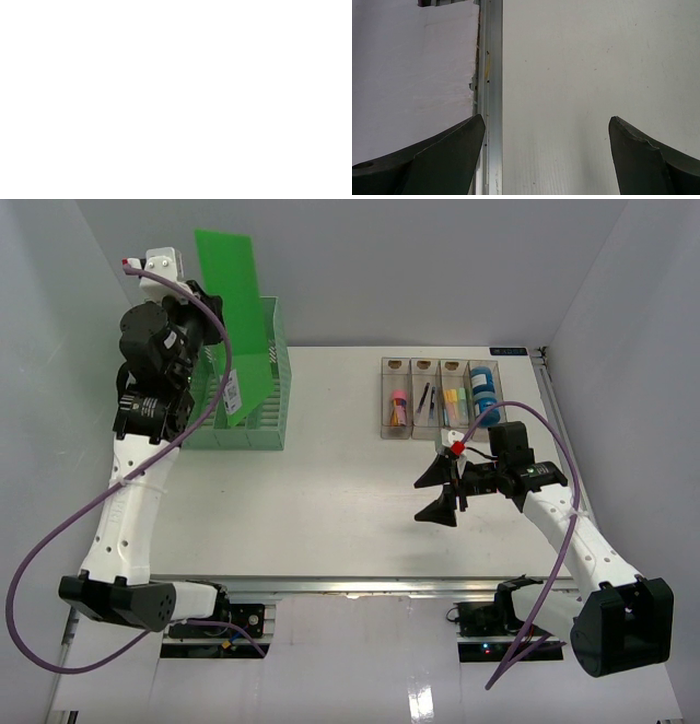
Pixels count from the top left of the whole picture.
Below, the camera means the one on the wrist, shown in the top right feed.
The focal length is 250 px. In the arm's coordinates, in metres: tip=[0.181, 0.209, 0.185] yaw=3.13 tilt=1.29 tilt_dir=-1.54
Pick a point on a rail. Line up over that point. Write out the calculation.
Rail: pixel (491, 34)
Spot straight below the gripper: (573, 162)
Gap right in the picture ≈ -0.130 m
Gap up in the picture ≈ 0.207 m
Picture right, in the arm's axes = (cos(yaw), sin(yaw)) = (cos(3.13), sin(3.13)) = (-1.000, 0.012)
Picture up, in the arm's axes = (-sin(yaw), cos(yaw)) = (-0.012, -1.000)
Move = gap right * picture right + gap up * picture up = -0.130 * (-1.000, 0.012) + 0.207 * (-0.012, -1.000) = (0.128, -0.209) m
Target = tip + move = (0.181, 0.209) + (0.128, -0.209) = (0.309, 0.000) m
Distance to move = sqrt(0.128^2 + (-0.209)^2) = 0.245 m
Lined up already (within 0.02 m)? 0.245 >= 0.02, so no
